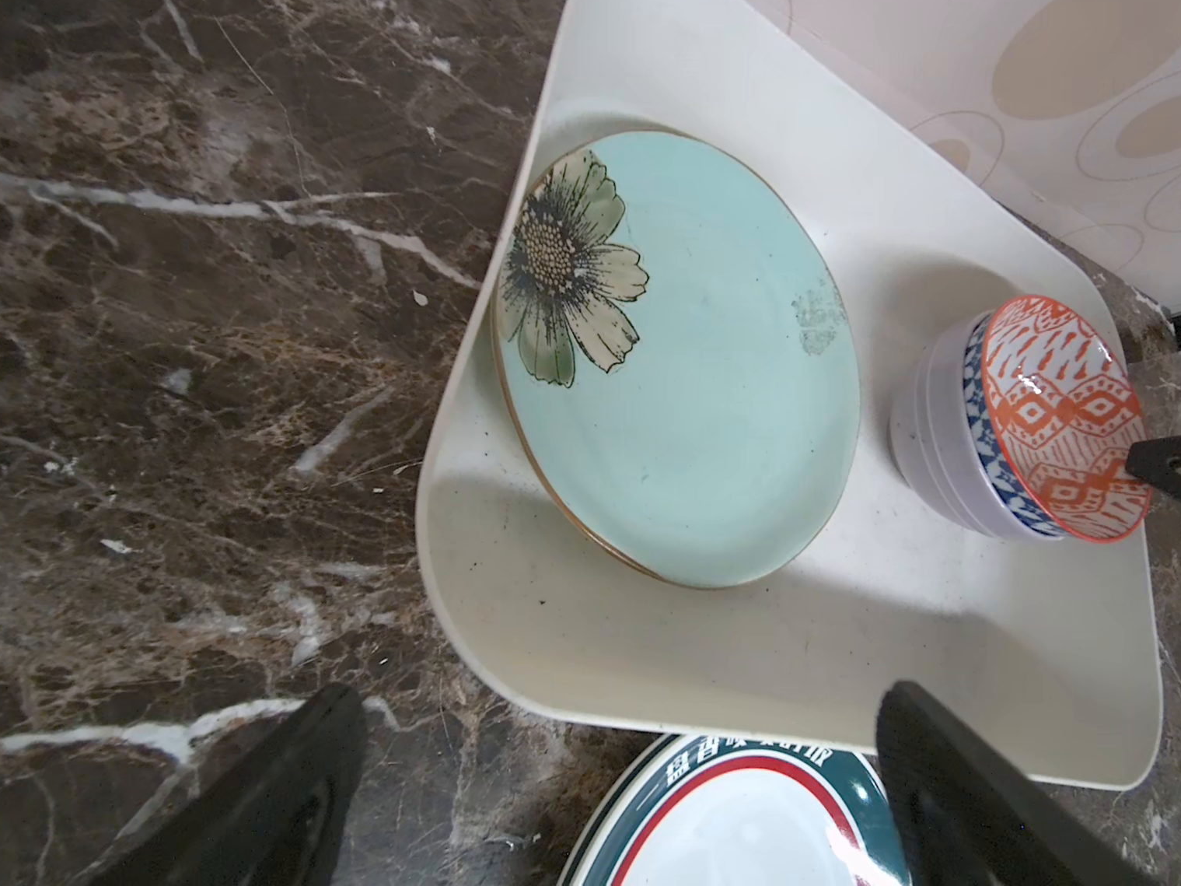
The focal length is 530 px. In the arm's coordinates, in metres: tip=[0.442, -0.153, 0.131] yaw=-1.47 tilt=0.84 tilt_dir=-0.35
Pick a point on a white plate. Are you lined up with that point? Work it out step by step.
White plate: pixel (727, 830)
Going straight down, the gripper lands at: (540, 683)
Offset right in the image: about 0.107 m
Offset up in the image: about -0.072 m
Image right, in the arm's axes = (cos(yaw), sin(yaw)) = (cos(-1.47), sin(-1.47)) = (0.101, -0.995)
Image up, in the arm's axes = (-sin(yaw), cos(yaw)) = (0.995, 0.101)
Move = offset right * image right + offset up * image up = 0.107 * (0.101, -0.995) + (-0.072) * (0.995, 0.101) = (-0.061, -0.114) m
Target = tip + move = (0.442, -0.153) + (-0.061, -0.114) = (0.381, -0.267) m
Length of the move = sqrt((-0.061)^2 + (-0.114)^2) = 0.129 m
Lined up (within 0.02 m)? 0.129 >= 0.02, so no
